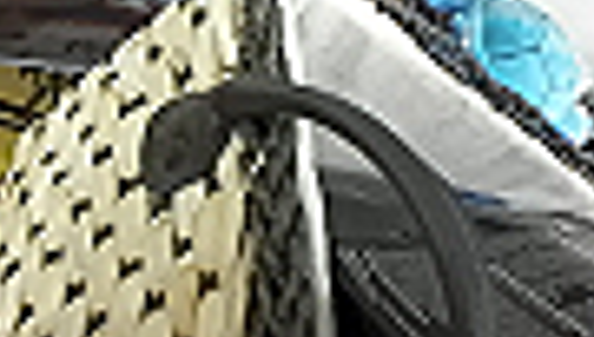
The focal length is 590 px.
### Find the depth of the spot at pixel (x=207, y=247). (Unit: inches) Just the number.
6.3

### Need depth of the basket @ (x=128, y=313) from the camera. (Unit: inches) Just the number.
6.8

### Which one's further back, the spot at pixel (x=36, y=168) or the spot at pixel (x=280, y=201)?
spot at pixel (x=36, y=168)

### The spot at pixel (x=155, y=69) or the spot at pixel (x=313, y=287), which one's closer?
spot at pixel (x=313, y=287)

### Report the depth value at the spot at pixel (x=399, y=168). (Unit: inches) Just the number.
4.9

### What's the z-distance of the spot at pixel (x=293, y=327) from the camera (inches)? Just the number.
5.6

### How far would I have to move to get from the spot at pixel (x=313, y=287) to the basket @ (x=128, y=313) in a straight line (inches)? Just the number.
2.4

